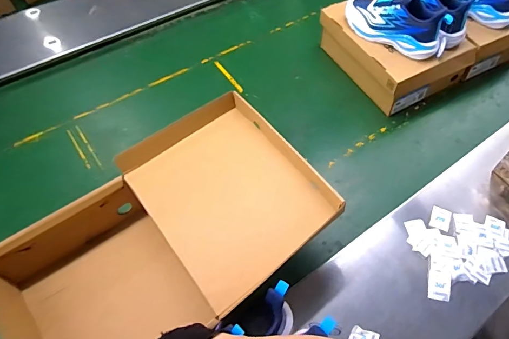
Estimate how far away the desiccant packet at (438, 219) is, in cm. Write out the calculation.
Edges: (444, 208), (438, 230)
Actual size: about 4.2 cm
Apparent size = sqrt((444 - 438)^2 + (230 - 208)^2) = 23 px
Focal length: about 370 px
Depth = focal length * actual size / apparent size = 370 * 4.2 / 23 = 67.6 cm
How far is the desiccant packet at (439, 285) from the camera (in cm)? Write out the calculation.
Edges: (439, 270), (439, 301)
Actual size: about 5.3 cm
Apparent size = 301 - 270 = 31 px
Depth = focal length * actual size / apparent size = 370 * 5.3 / 31 = 63.3 cm
